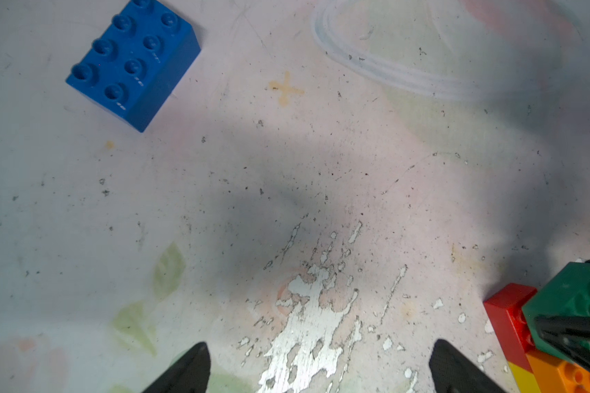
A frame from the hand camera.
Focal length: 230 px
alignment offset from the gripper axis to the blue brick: left by 0.10 m, then up by 0.10 m
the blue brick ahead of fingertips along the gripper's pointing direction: 0.08 m
